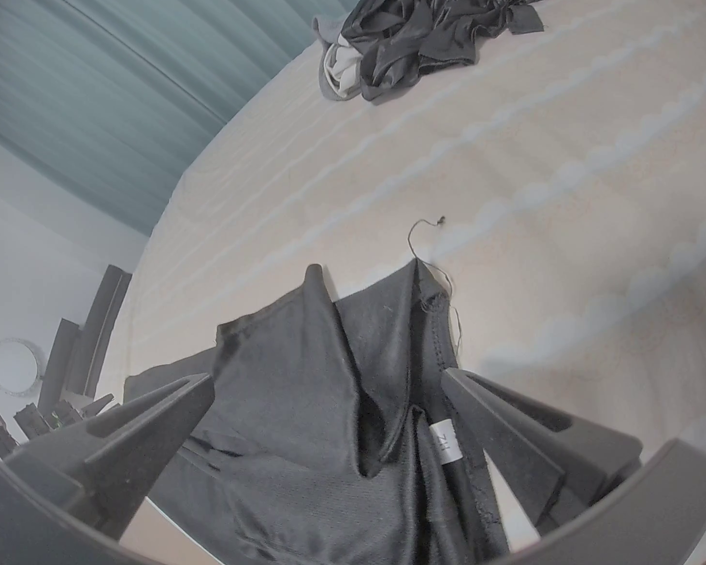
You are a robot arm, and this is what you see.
> Of the surface at x=179, y=311 and the surface at x=362, y=139, which is a longer way from the camera?
surface at x=179, y=311
> Check the photo: how much farther is the surface at x=495, y=83 than the surface at x=493, y=449? Report lengths in inches. Digits only.
4.2
> Please compare the surface at x=169, y=213 and the surface at x=280, y=443 and say which is nearer to the camera.
surface at x=280, y=443
> In this photo, does the surface at x=528, y=378 lie less than 2 inches from the point the shot was taken from?
nope
